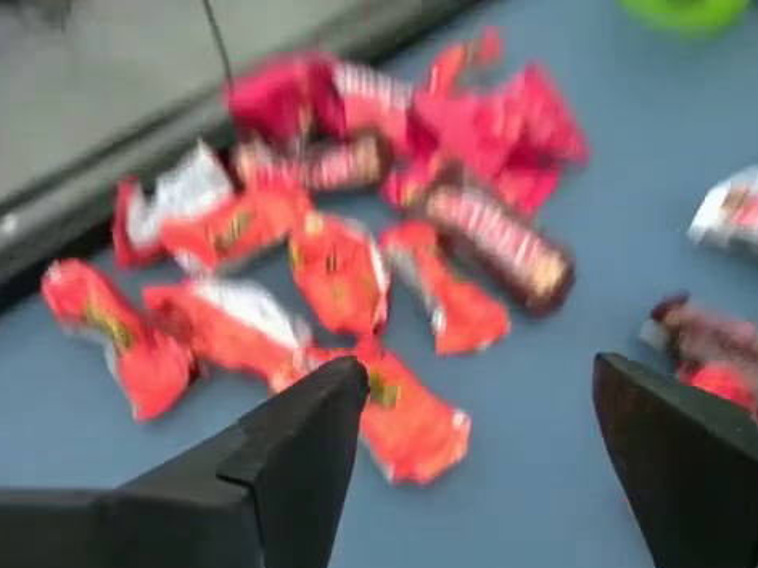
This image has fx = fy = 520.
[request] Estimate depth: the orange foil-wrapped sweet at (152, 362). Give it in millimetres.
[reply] 205 millimetres
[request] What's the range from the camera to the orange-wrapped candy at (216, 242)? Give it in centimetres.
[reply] 23.7 centimetres
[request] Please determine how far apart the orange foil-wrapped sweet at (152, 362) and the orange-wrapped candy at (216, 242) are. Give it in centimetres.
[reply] 6.1 centimetres
